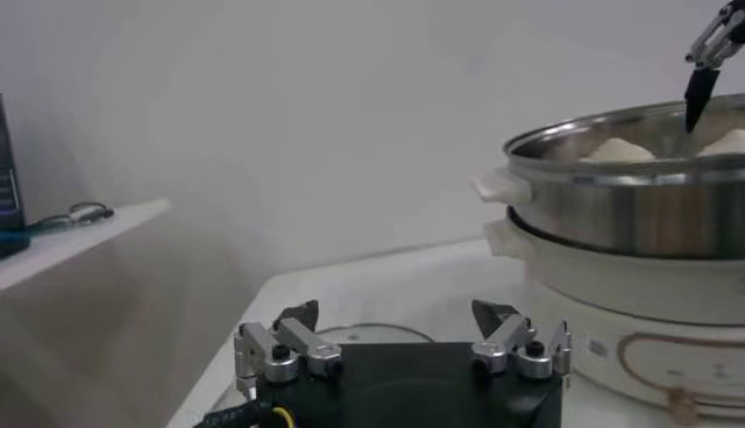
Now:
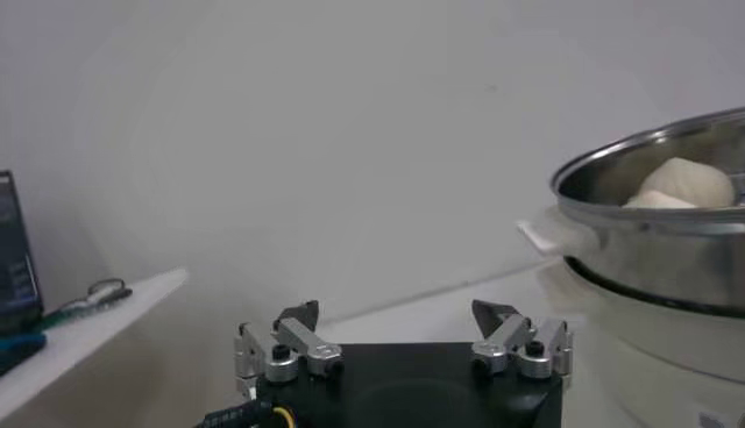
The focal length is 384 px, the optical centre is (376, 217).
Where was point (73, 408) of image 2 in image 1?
[45, 327]
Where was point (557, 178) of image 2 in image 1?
[510, 144]
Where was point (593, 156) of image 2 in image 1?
[545, 131]
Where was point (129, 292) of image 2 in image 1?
[111, 213]
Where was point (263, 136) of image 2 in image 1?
[252, 82]
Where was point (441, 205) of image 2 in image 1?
[415, 168]
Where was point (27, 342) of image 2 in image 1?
[12, 239]
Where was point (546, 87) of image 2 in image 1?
[524, 67]
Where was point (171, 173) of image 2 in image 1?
[159, 108]
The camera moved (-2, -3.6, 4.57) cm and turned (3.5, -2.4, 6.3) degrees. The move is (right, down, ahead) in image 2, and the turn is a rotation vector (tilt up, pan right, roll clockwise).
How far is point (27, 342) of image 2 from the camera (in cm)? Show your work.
Match in image 1: (12, 239)
Lens distortion: small
Corrected for the turn = (12, 239) rotated by (-3.5, 2.4, -6.3) degrees = (44, 299)
Disparity in y = 299 - 342 = -43 px
Pixels from centre = 299 - 217 = 82 px
Depth = (focal length * move down - pixels from centre * move ahead) / disparity = (384 * (-3.6) - 82 * 4.57) / (-43) = (-1382.4 - 374.74) / (-43) = -1757.14 / (-43) = 40.9 cm
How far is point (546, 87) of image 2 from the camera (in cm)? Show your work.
Match in image 1: (524, 67)
Lens distortion: small
Corrected for the turn = (524, 67) rotated by (-3.5, 2.4, -6.3) degrees = (523, 75)
Disparity in x = 523 - 546 = -23 px
Pixels from centre = 523 - 376 = 147 px
Depth = (focal length * move right - pixels from centre * move ahead) / disparity = (384 * (-2) - 147 * 4.57) / (-23) = (-768 - 671.79) / (-23) = -1439.79 / (-23) = 62.6 cm
